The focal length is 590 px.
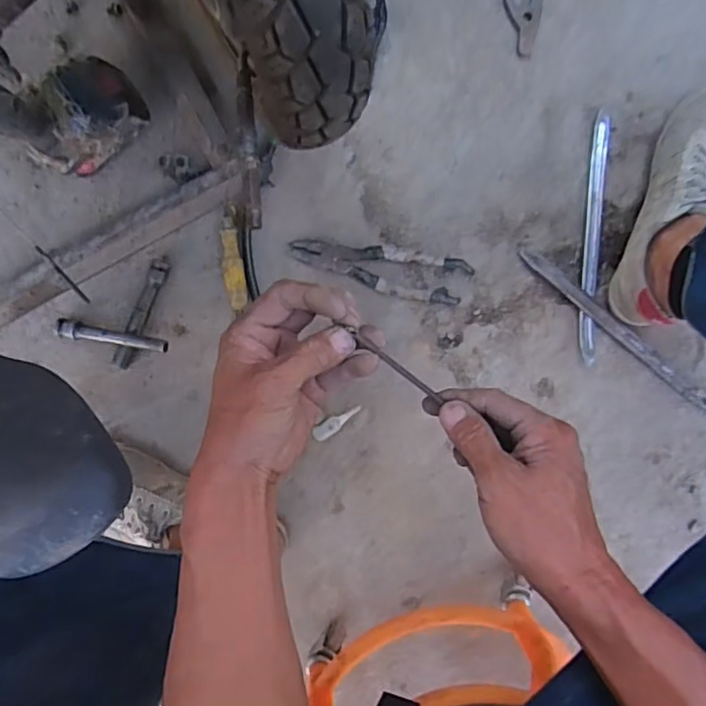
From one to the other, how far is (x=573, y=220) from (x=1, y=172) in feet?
2.204

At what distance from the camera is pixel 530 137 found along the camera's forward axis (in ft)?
2.276

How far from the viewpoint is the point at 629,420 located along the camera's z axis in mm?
717

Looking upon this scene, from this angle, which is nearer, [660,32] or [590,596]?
[590,596]

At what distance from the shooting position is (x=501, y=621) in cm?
61.9

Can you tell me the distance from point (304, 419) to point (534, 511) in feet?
0.540

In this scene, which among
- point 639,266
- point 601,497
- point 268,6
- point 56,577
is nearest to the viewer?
point 268,6

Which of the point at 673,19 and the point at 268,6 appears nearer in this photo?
the point at 268,6

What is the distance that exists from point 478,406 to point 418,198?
14.83 inches

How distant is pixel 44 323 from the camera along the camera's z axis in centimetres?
68.8

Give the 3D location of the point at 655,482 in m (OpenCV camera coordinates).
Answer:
(0.372, 0.160, 0.726)

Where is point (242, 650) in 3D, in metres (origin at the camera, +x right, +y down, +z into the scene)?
(-0.065, 0.174, 0.345)

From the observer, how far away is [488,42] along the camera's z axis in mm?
685

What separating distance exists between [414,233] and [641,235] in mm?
252

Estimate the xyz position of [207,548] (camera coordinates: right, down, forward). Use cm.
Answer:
(-9.0, 12.0, 36.3)

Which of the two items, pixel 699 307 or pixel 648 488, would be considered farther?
pixel 648 488

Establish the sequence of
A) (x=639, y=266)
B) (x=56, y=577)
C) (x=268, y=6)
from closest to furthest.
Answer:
1. (x=268, y=6)
2. (x=56, y=577)
3. (x=639, y=266)

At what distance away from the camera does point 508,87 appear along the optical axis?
0.689 m

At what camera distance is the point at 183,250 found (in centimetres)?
68.6

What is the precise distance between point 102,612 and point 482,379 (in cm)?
46.7

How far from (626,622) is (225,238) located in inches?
20.96

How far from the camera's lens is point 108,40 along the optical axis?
2.218 ft

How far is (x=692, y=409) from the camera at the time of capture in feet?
2.352
